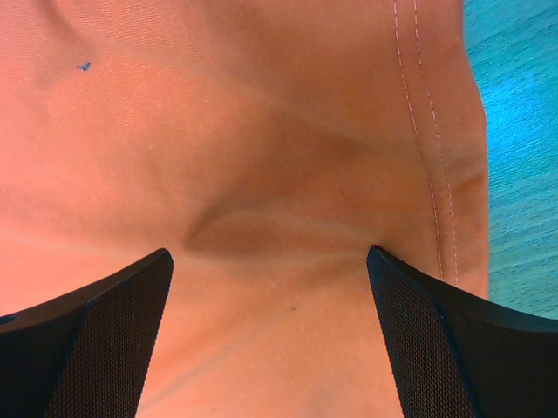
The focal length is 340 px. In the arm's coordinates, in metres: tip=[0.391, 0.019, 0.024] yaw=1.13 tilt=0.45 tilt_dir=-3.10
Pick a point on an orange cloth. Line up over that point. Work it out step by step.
Orange cloth: pixel (264, 139)
Where the gripper would land: (269, 251)
Error right in the picture ≈ -0.001 m
Error up in the picture ≈ 0.051 m
Picture right, in the arm's axes = (cos(yaw), sin(yaw)) = (cos(1.13), sin(1.13)) = (0.427, 0.904)
Picture up, in the arm's axes = (-sin(yaw), cos(yaw)) = (-0.904, 0.427)
Move = error right × picture right + error up × picture up = -0.001 × (0.427, 0.904) + 0.051 × (-0.904, 0.427) = (-0.047, 0.021) m
New position = tip + move = (0.391, 0.019) + (-0.047, 0.021) = (0.344, 0.040) m
Length of the move = √((-0.047)² + 0.021²) = 0.051 m
Already lined up (within 0.02 m)? 0.051 ≥ 0.02, so no
